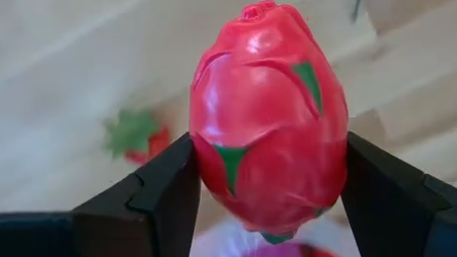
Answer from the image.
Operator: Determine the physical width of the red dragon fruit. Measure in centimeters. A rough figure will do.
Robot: That'd be about 5 centimeters.
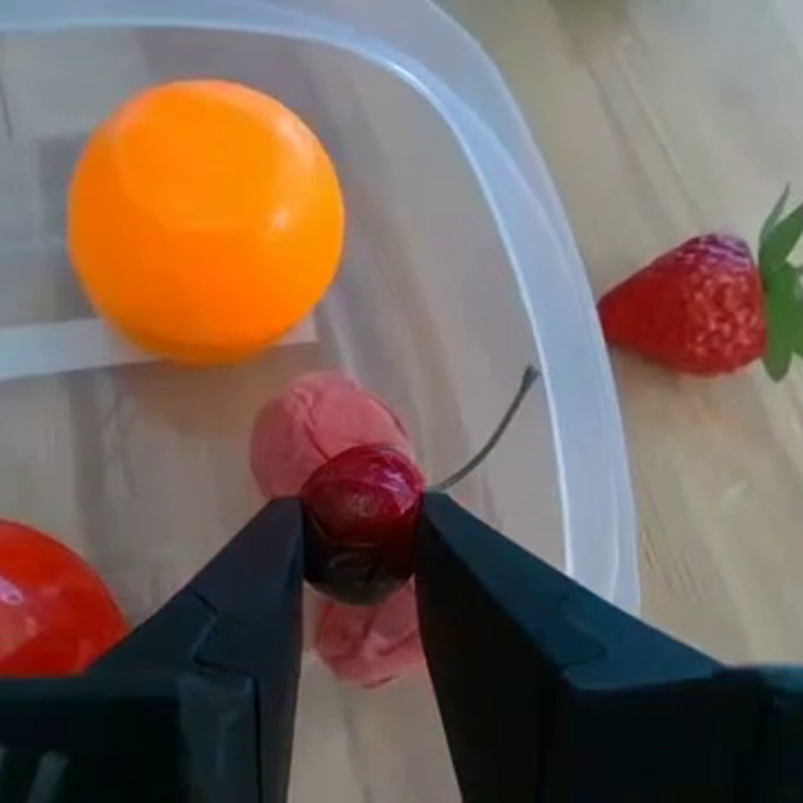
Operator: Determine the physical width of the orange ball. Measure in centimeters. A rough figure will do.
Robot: That'd be about 5 centimeters.
